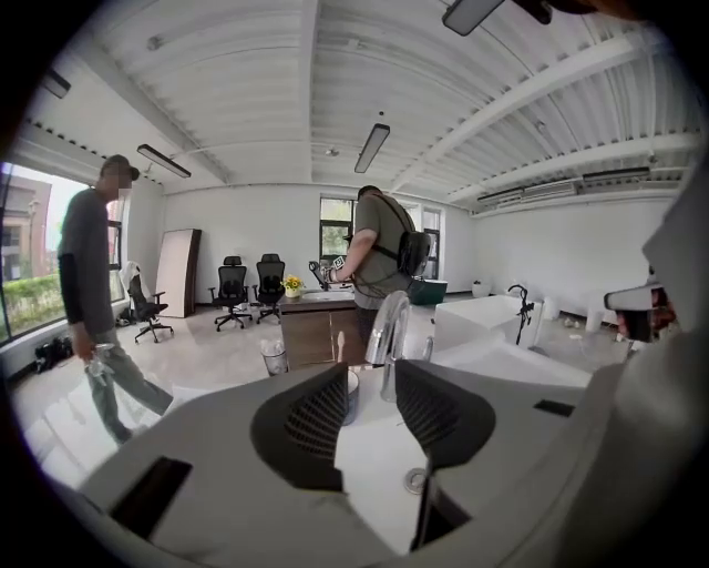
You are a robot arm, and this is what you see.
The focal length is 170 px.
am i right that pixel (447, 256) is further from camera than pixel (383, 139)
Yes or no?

yes

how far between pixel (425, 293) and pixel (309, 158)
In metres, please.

3.15

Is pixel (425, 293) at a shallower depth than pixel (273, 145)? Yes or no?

no

